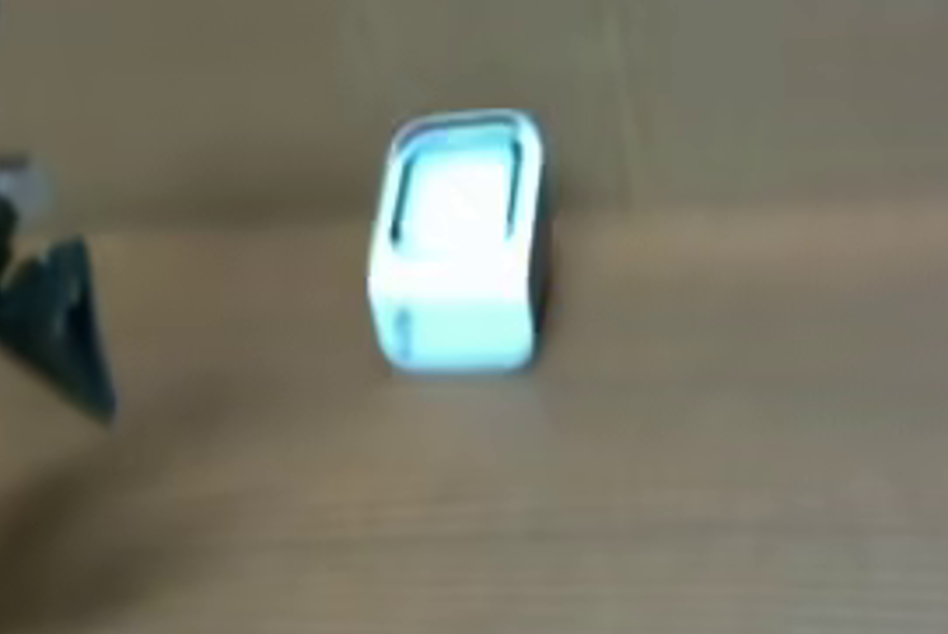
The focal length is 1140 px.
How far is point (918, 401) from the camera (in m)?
0.53
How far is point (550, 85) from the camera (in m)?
0.69
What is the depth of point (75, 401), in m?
0.48
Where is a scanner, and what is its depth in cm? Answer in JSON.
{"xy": [463, 243], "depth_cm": 61.8}
